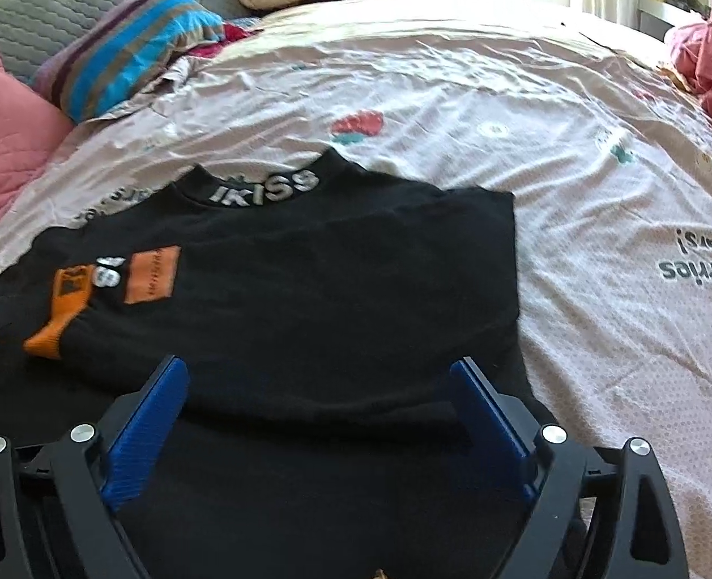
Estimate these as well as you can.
From this vantage point, how far off is the black sweater at pixel (322,292)?
202 mm
Does the point at (175,231) appear closer to the camera than the striped cushion at pixel (135,48) in this picture? Reply YES or NO.
YES
Depth check: which is nearer the camera, the point at (263,414) or the point at (386,252)?
the point at (263,414)
How big is the depth gap between the point at (158,109) and the point at (276,532)?
375 mm
What depth would a depth sensor at the camera report for the point at (58,373)?
169 mm
How far is the striped cushion at pixel (135,48) located from the black sweater at pixel (322,292)?
828 mm
Depth of the point at (511,62) from the viewer?
423 mm
